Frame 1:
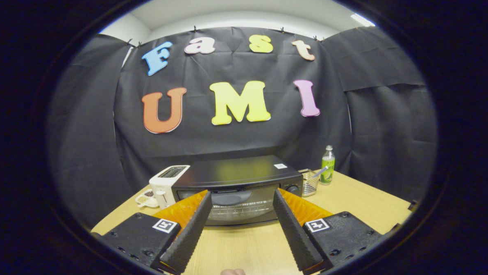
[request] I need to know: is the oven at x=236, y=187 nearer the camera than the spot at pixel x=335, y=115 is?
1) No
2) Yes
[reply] 2
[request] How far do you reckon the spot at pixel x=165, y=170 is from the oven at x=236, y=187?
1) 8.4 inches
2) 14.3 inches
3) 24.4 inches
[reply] 2
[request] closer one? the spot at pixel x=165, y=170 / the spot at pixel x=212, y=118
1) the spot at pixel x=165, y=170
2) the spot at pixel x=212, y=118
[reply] 1
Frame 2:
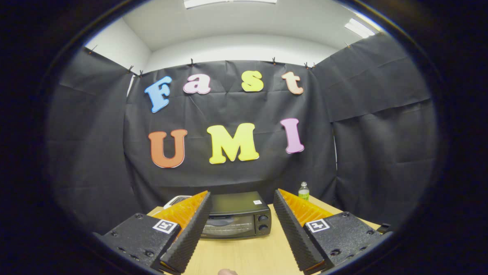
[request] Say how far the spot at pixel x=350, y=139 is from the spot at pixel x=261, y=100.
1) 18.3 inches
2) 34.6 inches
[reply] 2
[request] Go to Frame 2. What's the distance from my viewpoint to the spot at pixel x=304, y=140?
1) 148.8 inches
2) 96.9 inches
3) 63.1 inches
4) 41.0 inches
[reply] 4
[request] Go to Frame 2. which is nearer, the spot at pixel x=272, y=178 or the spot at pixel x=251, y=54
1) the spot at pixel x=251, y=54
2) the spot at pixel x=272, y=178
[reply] 2
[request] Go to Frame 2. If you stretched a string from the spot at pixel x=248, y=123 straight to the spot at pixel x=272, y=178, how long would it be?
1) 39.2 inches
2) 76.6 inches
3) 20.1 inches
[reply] 3
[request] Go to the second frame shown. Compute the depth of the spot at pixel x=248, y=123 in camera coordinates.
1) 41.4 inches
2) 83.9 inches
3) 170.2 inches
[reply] 1
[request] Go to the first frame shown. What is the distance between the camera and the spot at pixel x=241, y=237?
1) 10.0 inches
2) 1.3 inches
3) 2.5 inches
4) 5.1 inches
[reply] 1
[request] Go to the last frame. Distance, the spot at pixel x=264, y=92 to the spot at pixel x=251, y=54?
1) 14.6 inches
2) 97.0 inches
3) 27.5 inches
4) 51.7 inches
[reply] 3
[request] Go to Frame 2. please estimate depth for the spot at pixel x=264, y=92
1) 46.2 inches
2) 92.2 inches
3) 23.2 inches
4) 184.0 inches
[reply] 1
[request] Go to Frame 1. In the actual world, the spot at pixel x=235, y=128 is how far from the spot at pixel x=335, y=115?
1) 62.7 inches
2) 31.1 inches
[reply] 2
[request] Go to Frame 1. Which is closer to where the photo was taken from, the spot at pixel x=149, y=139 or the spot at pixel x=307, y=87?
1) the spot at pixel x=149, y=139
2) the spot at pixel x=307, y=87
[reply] 1
